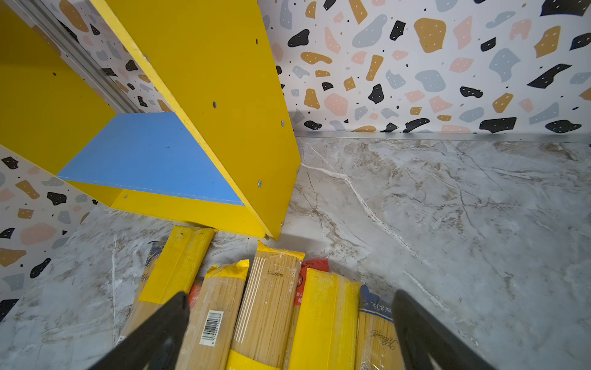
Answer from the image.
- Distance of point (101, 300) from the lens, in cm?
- About 43.1 centimetres.
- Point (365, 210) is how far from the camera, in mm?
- It's roughly 401 millimetres from the lens.
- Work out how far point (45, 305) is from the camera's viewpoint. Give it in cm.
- I'd estimate 45.6 centimetres.
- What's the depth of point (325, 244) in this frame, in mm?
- The camera is 383 millimetres from point (325, 244).
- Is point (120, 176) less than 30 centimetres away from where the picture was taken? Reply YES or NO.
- NO
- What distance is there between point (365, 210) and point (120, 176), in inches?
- Somewhere around 19.1 inches.
